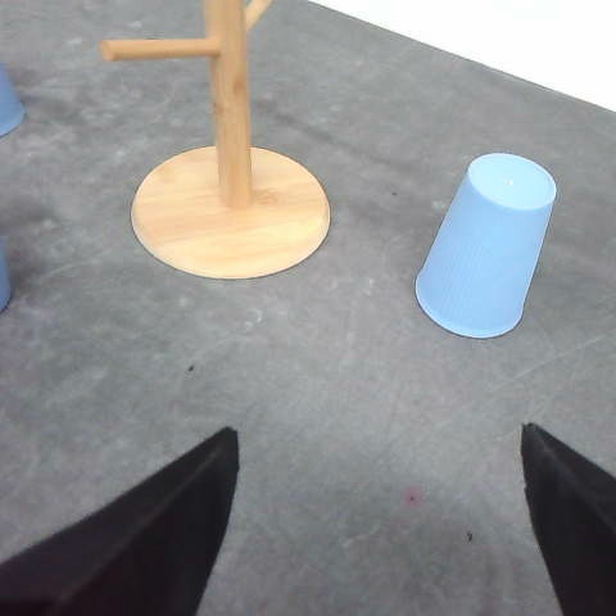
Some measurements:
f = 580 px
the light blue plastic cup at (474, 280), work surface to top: 108 millimeters
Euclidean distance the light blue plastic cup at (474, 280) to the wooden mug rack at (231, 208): 195 millimeters
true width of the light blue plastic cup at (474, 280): 69 millimeters
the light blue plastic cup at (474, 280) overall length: 125 millimeters
